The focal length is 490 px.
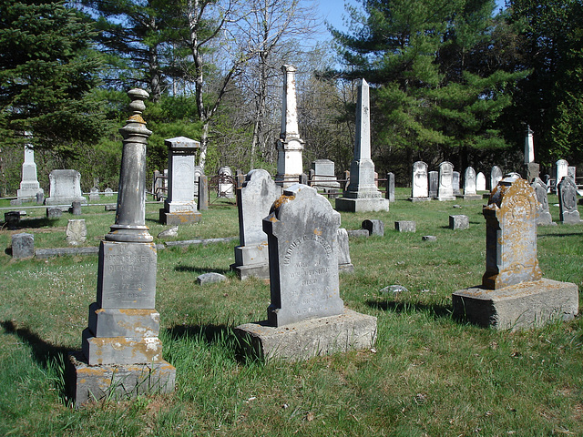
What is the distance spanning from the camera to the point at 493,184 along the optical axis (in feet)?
88.1

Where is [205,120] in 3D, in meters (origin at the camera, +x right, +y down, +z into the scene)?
(-4.77, -5.43, 26.89)

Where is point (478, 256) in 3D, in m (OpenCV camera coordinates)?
(3.44, 0.69, 8.92)

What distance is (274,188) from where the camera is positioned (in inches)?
321

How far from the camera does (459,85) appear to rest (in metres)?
33.2

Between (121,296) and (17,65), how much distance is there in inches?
415

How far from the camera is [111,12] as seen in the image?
2478 cm

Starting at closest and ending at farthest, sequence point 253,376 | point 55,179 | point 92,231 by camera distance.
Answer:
point 253,376, point 92,231, point 55,179

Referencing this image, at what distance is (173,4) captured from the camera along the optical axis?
25469 millimetres

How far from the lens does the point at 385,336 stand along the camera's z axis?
184 inches

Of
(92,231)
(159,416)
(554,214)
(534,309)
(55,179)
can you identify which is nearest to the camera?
(159,416)

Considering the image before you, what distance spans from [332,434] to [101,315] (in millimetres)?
1914

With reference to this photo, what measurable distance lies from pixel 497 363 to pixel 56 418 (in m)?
3.45

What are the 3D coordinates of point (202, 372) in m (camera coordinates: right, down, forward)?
(-0.70, 1.22, 3.82)

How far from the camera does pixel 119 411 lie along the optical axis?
329cm

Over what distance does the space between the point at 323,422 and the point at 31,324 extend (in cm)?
365

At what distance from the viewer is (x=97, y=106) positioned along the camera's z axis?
502 inches

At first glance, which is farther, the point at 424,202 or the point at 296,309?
the point at 424,202

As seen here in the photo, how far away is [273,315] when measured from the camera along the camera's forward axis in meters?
4.34

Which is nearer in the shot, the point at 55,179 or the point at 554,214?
the point at 554,214

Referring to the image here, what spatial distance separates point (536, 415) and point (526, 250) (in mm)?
2398

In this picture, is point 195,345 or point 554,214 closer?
point 195,345

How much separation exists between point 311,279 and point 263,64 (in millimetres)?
25401
